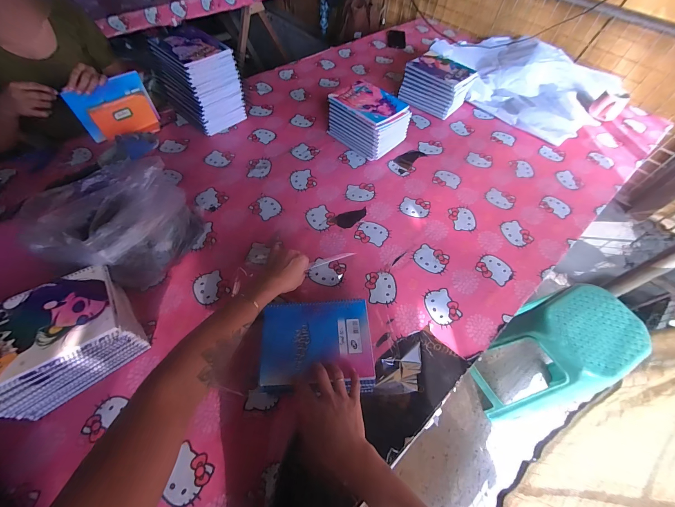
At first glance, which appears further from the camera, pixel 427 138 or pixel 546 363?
pixel 546 363

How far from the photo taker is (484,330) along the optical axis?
620 millimetres

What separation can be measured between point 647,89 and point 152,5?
7.960 ft

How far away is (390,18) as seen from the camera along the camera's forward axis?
185.2 cm

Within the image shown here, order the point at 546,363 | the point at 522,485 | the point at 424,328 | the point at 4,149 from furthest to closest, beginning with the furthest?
the point at 546,363 → the point at 522,485 → the point at 4,149 → the point at 424,328

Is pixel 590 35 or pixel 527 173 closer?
pixel 527 173

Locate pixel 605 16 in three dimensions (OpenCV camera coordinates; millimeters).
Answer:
(1076, -951, 1154)

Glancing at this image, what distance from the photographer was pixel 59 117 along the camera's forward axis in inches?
37.72

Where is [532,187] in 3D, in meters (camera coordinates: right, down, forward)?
(0.599, -0.204, 0.883)

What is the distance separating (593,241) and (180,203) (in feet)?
6.582

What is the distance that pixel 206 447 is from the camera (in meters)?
0.489

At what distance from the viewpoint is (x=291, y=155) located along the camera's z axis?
91.2 centimetres

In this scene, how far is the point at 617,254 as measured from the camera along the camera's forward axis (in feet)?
4.944

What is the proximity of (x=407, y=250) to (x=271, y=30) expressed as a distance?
7.832 ft

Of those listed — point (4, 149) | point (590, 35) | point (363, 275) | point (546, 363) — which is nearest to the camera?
point (363, 275)

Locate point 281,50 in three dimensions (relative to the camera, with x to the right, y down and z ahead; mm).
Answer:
(-454, -1649, 2339)

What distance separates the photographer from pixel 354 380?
1.544ft

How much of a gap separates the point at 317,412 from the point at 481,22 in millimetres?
1940

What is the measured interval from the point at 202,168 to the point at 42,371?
0.618 m

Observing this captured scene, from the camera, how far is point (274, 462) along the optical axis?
18.87 inches

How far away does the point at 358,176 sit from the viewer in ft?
2.846

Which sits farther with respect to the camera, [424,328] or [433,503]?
[433,503]

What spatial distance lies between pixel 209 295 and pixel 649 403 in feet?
4.843
